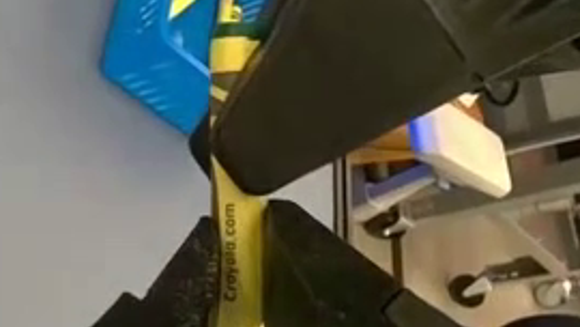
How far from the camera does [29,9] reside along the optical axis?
0.301m

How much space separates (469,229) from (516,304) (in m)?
0.341

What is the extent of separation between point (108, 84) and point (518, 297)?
3000 mm

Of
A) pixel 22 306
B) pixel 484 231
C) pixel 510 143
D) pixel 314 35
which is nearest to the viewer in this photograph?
pixel 314 35

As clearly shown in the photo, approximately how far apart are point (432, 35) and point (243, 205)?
0.117 ft

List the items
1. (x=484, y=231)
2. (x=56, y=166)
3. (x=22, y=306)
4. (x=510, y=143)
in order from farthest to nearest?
(x=484, y=231)
(x=510, y=143)
(x=56, y=166)
(x=22, y=306)

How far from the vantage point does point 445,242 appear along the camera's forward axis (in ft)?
9.401

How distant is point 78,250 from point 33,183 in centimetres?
3.6

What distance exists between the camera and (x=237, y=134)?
101mm

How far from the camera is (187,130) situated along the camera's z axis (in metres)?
0.364

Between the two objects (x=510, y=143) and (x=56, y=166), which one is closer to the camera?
(x=56, y=166)

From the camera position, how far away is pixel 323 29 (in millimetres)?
100

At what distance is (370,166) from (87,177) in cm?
88.6

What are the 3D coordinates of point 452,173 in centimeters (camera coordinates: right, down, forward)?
(20.8, 1.1, 99.3)

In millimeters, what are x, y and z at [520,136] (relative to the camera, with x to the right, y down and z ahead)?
(356, -46, 1199)

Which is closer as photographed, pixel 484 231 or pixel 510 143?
pixel 510 143

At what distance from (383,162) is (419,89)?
105.4 centimetres

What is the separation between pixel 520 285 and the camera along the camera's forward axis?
304.9 cm

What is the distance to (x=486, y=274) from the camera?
2962mm

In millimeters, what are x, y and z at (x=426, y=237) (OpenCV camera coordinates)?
(478, 266, 2727)

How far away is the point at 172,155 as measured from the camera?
362 mm

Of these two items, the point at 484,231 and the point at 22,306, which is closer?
the point at 22,306

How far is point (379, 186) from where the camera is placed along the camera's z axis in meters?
1.160
